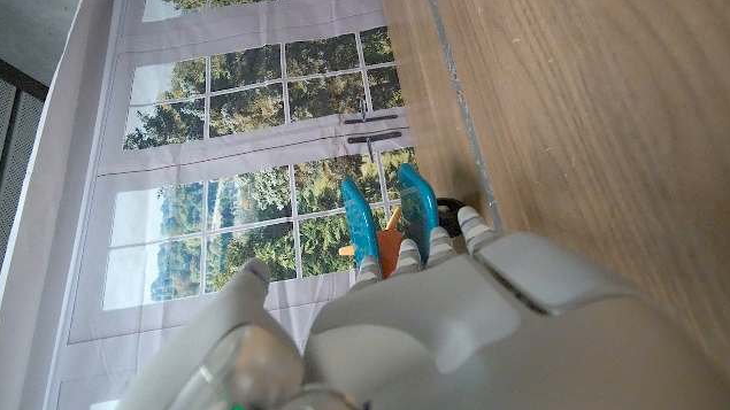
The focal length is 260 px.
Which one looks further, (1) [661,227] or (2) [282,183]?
(2) [282,183]

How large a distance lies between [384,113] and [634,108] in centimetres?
52.0

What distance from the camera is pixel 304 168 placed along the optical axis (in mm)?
577

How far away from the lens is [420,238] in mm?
312

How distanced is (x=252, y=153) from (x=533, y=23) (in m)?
0.558

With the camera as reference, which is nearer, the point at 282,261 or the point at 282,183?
the point at 282,261

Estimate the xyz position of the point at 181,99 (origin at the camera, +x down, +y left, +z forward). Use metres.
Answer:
(-0.246, 0.468, 0.645)

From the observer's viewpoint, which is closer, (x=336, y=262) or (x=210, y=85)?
(x=336, y=262)

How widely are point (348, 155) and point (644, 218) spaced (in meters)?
0.499

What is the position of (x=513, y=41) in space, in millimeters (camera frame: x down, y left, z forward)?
(-117, -116, 206)

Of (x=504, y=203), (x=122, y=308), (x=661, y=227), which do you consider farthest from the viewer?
(x=122, y=308)

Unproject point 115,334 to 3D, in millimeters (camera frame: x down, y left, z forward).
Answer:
(234, 489, 484)

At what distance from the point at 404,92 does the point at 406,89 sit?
2.6 cm

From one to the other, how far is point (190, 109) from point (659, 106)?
2.585 ft

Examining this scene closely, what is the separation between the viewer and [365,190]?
563 mm

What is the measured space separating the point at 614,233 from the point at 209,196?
0.642 metres

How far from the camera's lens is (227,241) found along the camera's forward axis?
53.4 cm

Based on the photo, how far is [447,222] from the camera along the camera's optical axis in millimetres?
334

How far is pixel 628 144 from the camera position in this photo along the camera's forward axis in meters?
0.132

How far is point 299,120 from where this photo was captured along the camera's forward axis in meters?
0.611

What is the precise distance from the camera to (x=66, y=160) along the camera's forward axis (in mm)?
603

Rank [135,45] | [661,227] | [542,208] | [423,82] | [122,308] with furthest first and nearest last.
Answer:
1. [135,45]
2. [122,308]
3. [423,82]
4. [542,208]
5. [661,227]

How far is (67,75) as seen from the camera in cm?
66.4
